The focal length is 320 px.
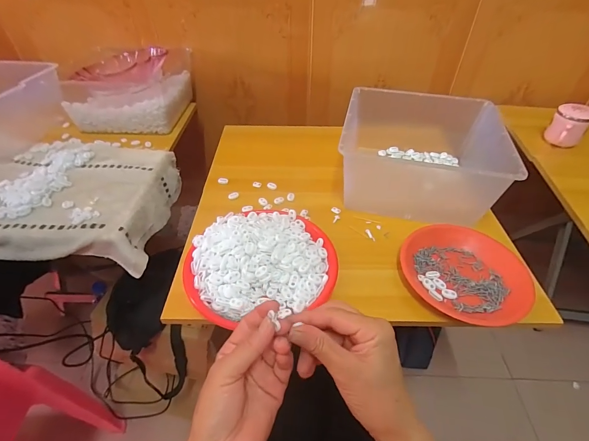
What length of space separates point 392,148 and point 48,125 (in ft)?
2.850

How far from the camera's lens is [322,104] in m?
1.027

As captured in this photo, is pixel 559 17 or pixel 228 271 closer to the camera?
pixel 228 271

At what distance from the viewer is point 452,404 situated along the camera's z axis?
0.862m

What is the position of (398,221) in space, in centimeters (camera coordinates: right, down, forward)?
(19.9, 0.1, 61.4)

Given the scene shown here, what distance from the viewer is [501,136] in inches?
22.99

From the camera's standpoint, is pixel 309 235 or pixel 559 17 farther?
pixel 559 17

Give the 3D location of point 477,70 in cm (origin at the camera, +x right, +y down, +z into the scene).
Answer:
(53.4, -44.0, 93.9)

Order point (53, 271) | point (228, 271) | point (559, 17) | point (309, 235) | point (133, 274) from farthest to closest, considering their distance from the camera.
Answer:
point (53, 271) > point (559, 17) > point (133, 274) > point (309, 235) > point (228, 271)

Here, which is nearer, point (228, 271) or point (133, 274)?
point (228, 271)

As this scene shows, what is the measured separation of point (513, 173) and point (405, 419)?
0.442 metres

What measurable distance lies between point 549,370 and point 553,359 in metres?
0.037

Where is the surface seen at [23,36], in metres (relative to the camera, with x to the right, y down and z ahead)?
(-0.782, -0.533, 0.927)

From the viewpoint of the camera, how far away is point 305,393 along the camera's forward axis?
461 mm

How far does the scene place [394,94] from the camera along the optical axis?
74.4cm

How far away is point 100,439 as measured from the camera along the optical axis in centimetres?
79.4

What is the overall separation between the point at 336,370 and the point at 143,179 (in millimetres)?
589

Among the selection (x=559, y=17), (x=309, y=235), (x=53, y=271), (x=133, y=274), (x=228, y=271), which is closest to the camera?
(x=228, y=271)

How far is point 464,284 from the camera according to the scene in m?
0.513

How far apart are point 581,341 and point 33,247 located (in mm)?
1381

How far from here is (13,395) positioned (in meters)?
0.508

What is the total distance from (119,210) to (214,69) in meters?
0.560

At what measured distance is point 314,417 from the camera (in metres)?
0.446
